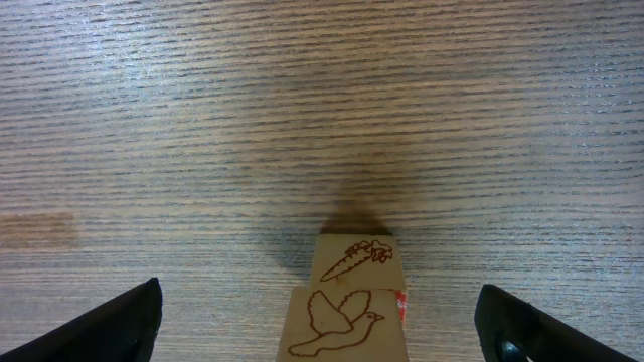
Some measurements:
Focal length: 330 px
Of the spot at 258,325 and the spot at 426,147, the one farther from the camera is the spot at 258,325.
The range from the camera to the spot at 453,154 is 11.0 cm.
A string stretched from the spot at 426,147 to the spot at 109,67 would measure 11.1 cm.
The vector from the spot at 39,145 to the spot at 258,325 has a length of 11.4 cm.
The z-distance from the camera to the spot at 109,67 is 11.0 cm.
In camera coordinates, the spot at 437,227 has a depth of 12.1 cm.
In camera coordinates, the spot at 39,145 has a depth of 12.4 cm.
